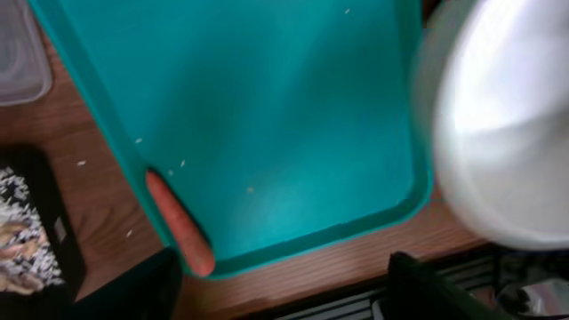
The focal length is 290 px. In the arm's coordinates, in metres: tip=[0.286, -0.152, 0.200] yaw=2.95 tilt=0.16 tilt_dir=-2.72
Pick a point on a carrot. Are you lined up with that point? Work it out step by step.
Carrot: at (192, 244)
Spot straight below the gripper: (258, 121)
Error right in the picture ~ -0.073 m
Error up in the picture ~ -0.125 m
Picture right, in the arm's axes = (cos(yaw), sin(yaw)) = (cos(2.95), sin(2.95)) = (-0.982, 0.190)
Picture up, in the arm's axes = (-sin(yaw), cos(yaw)) = (-0.190, -0.982)
Move = error right * picture right + error up * picture up = -0.073 * (-0.982, 0.190) + (-0.125) * (-0.190, -0.982) = (0.095, 0.109) m
New position = tip + move = (0.286, -0.152) + (0.095, 0.109) = (0.381, -0.043) m
Length of the move = sqrt(0.095**2 + 0.109**2) = 0.145 m
Lined up (within 0.02 m)? 0.145 >= 0.02, so no
